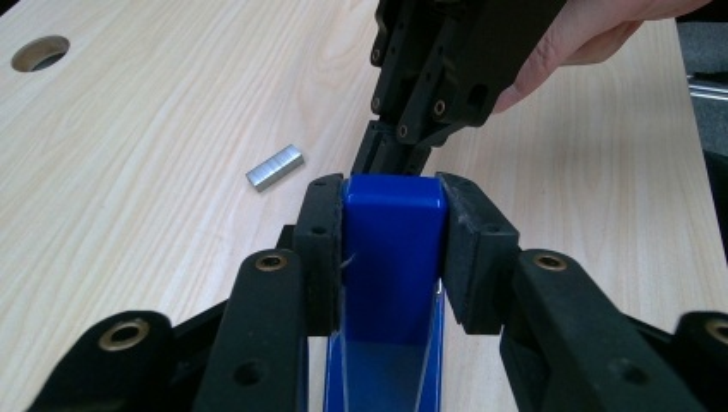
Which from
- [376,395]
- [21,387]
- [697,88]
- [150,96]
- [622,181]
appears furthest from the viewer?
[697,88]

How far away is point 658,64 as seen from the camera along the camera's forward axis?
269 mm

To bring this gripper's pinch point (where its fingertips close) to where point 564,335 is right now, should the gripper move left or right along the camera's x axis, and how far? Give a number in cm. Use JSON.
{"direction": "right", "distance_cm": 1.9}

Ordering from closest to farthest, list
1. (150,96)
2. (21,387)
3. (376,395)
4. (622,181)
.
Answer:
(376,395)
(21,387)
(622,181)
(150,96)

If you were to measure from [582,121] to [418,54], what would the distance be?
0.154m

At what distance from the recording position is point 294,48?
11.94 inches

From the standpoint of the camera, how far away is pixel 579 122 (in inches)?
9.71

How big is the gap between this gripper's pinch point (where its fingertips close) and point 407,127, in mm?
50

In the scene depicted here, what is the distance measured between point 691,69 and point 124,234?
4.259 feet

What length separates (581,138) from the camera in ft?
0.787

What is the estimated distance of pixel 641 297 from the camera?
7.38 inches

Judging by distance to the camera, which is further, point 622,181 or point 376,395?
point 622,181

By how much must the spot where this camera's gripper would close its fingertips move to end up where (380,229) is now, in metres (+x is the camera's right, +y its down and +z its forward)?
(-0.006, 0.003, -0.031)

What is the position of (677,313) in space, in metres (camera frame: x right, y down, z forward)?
(0.155, 0.053, 0.183)

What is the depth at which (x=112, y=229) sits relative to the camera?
229mm

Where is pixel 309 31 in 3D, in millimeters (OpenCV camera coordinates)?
(-46, -148, 314)

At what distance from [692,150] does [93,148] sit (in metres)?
0.399

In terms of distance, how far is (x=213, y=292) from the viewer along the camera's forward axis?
204mm

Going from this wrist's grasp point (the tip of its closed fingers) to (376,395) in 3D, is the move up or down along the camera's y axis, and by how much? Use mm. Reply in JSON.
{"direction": "down", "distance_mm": 52}

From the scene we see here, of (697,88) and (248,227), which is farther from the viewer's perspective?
(697,88)

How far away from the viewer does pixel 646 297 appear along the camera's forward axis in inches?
7.38

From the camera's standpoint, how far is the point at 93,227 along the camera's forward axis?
230 mm

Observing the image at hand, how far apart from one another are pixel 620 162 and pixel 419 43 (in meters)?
0.161

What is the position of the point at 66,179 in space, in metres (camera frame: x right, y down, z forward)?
(-0.203, -0.018, 0.251)

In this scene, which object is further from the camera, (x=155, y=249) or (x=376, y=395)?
(x=155, y=249)

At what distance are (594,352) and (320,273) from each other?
4.6 cm

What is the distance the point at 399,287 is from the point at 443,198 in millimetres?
23
